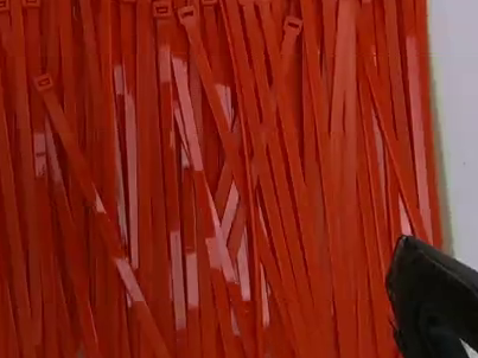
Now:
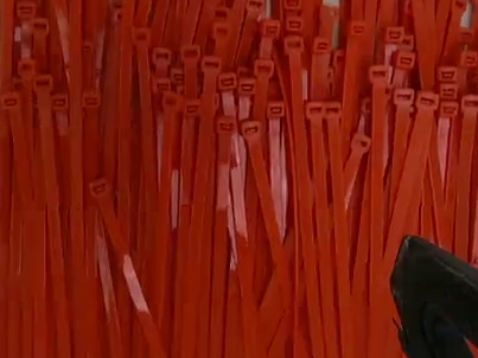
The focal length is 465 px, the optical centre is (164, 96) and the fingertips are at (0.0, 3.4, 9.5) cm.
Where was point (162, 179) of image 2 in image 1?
[105, 68]
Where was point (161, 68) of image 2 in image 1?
out of view
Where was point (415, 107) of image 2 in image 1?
out of view
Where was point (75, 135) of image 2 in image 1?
[17, 33]
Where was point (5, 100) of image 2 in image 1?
out of view
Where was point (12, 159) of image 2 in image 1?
out of view
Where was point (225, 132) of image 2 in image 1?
[162, 15]
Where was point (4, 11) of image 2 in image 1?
out of view
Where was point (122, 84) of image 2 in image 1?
out of view
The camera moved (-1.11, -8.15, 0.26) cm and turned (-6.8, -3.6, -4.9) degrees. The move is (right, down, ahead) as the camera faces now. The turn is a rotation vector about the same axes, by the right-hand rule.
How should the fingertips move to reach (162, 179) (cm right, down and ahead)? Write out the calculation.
In image 1: (105, 68)
Lens distortion: small
Corrected for the turn = (105, 68) rotated by (6.8, 3.6, 4.9) degrees = (139, 9)
Parallax in y = 9 - 179 = -170 px
Pixels from centre = 9 - 96 = -87 px
Depth = (focal length * move down - pixels from centre * move ahead) / parallax = (465 * (-8.15) - (-87) * 0.26) / (-170) = (-3789.75 - (-22.62)) / (-170) = -3767.13 / (-170) = 22.2 cm
Right of the camera = (x - centre x) * depth / focal length = (162 - 164) * 22.2 / 465 = -0.1 cm
Down from the camera = (y - centre y) * depth / focal length = (179 - 96) * 22.2 / 465 = 4.0 cm
Offset = (right, down, depth) - fingertips = (-0.1, 4.0, 22.2) - (0.0, 3.4, 9.5) = (-0.1, 0.6, 12.7) cm
Is that point where the fingertips would close? no
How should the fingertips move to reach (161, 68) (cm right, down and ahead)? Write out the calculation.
In image 1: out of view, so can't triangulate
Depth ≈ 22.4 cm
Right of the camera = (x - centre x) * depth / focal length = (161 - 164) * 22.4 / 465 = -0.1 cm
Down from the camera = (y - centre y) * depth / focal length = (68 - 96) * 22.4 / 465 = -1.3 cm
Offset = (right, down, depth) - fingertips = (-0.1, -1.3, 22.4) - (0.0, 3.4, 9.5) = (-0.1, -4.7, 12.9) cm
Is that point where the fingertips would close? no
